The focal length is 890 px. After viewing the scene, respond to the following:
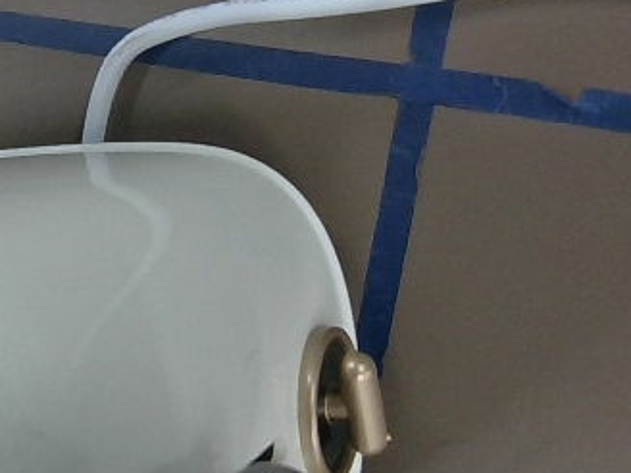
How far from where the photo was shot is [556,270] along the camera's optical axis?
0.815 ft

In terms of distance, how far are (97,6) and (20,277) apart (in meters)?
0.157

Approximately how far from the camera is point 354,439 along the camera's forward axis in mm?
225

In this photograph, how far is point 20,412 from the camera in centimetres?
13.3

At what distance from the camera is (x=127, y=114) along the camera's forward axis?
283mm

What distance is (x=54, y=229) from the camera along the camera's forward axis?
16.3 centimetres

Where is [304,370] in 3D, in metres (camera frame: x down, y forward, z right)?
(0.032, 0.211, -0.003)

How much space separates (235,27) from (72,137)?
69mm

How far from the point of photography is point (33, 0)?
0.946ft

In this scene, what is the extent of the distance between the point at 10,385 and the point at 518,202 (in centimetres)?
15.7

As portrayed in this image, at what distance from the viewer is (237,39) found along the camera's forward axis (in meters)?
0.267

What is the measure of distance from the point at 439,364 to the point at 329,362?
51 mm

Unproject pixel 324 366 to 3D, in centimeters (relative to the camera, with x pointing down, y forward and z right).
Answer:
(3.2, 21.9, 0.2)

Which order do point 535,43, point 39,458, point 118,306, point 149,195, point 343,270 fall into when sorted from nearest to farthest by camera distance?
point 39,458 < point 118,306 < point 149,195 < point 535,43 < point 343,270

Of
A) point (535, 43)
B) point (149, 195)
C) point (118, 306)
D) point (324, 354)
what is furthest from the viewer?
point (535, 43)

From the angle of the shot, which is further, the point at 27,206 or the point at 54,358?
the point at 27,206

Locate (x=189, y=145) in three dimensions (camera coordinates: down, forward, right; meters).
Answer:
(-0.026, 0.253, -0.036)

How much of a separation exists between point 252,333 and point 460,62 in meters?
0.102

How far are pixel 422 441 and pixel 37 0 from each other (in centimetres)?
18.7

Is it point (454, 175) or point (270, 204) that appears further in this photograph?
point (454, 175)

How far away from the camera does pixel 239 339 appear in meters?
0.187

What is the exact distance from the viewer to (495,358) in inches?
10.14

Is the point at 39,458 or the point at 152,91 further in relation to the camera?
the point at 152,91
